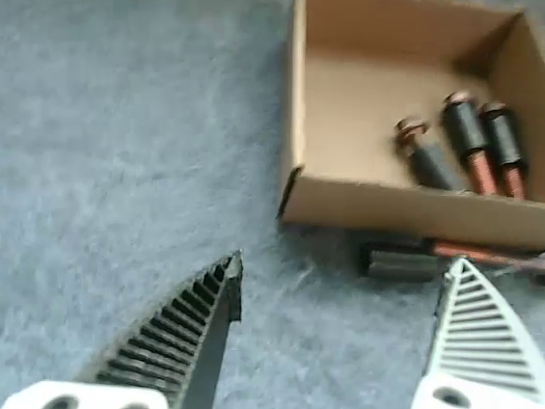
Looking at this photo, what's the depth of point (512,123)? Tell me briefly. 26.7 cm from the camera.
Which one is more distant from the lens: point (489,167) or point (423,211)? Answer in a sentence. The farther one is point (489,167).
how far is point (384,375) from point (423,211) in real life
Tell me briefly. Around 7.8 cm, point to point.
